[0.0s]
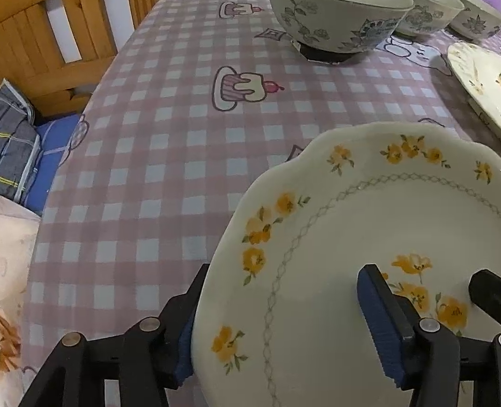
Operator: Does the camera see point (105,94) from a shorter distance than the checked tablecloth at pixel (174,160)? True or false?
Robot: false
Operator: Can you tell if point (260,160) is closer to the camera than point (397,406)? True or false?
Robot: false
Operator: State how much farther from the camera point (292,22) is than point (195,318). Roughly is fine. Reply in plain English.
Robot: Depth difference is 9 centimetres.
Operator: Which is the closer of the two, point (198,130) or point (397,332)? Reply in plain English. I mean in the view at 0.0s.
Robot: Point (397,332), by the look of it.
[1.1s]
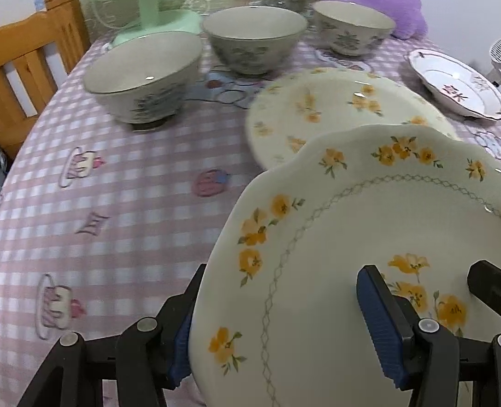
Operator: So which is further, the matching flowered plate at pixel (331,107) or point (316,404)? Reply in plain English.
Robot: Looks like the matching flowered plate at pixel (331,107).
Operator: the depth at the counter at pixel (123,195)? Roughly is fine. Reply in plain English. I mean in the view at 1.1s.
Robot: Close to 23 centimetres.
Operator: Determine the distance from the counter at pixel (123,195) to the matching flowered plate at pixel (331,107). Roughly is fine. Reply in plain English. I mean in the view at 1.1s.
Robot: Roughly 22 centimetres in a straight line.
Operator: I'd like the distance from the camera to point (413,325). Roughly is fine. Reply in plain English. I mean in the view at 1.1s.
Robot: Maybe 7 centimetres.
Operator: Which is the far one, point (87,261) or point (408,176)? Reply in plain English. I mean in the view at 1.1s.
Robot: Point (87,261), I'd say.
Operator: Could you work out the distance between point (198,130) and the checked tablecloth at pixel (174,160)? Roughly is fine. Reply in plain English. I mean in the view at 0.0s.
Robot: 3 centimetres
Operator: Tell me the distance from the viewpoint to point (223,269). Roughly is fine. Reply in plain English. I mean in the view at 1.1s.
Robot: 10 centimetres from the camera.
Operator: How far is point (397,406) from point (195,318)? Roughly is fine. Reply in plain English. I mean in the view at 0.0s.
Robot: It's about 10 centimetres.
